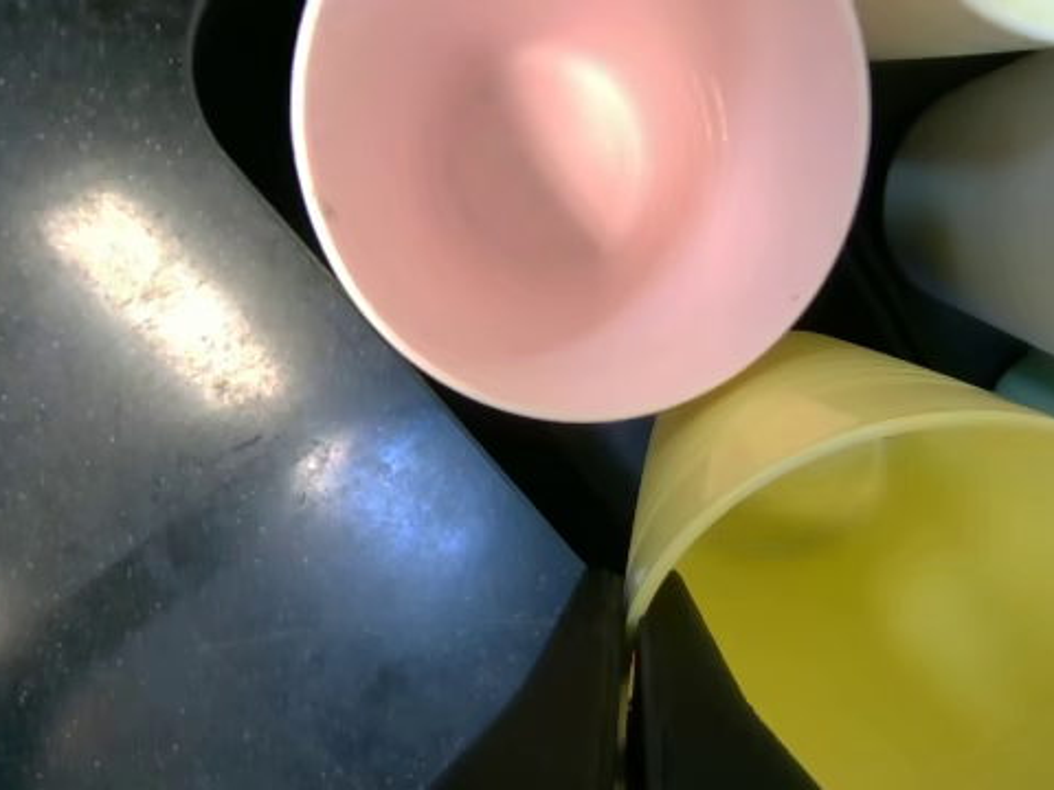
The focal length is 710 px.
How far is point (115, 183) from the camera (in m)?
0.160
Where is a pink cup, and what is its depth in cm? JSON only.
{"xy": [585, 156], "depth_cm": 15.7}
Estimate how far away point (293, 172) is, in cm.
16.6
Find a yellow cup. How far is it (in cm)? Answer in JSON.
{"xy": [973, 589], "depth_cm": 12.7}
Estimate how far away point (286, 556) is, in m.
0.189
